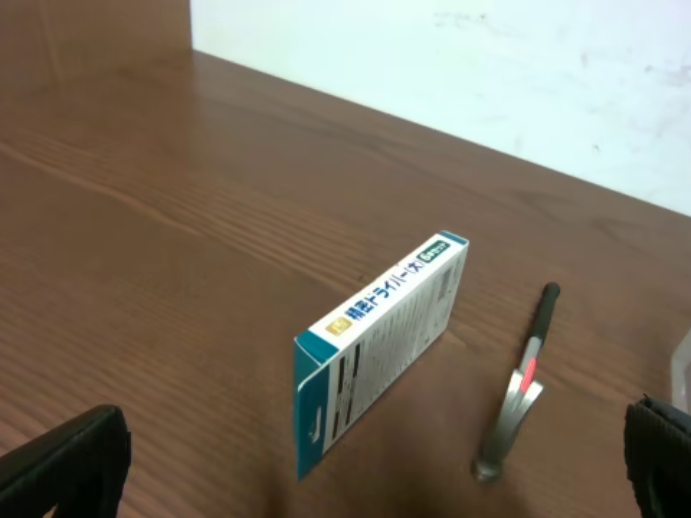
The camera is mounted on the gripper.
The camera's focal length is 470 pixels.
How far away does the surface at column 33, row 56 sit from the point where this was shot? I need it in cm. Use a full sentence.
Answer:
The surface at column 33, row 56 appears at a camera distance of 52.6 centimetres.
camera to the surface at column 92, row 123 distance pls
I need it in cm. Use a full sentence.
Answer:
The surface at column 92, row 123 lies at roughly 50.5 centimetres from the camera.
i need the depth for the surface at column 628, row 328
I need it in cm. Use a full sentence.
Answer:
The z-distance from the camera to the surface at column 628, row 328 is 35.7 centimetres.
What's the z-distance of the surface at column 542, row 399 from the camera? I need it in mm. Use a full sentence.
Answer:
The range from the camera to the surface at column 542, row 399 is 295 millimetres.
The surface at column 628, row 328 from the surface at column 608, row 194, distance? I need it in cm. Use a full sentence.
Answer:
A straight line from the surface at column 628, row 328 to the surface at column 608, row 194 would be 24.3 centimetres long.
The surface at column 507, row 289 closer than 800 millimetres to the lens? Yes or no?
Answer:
yes
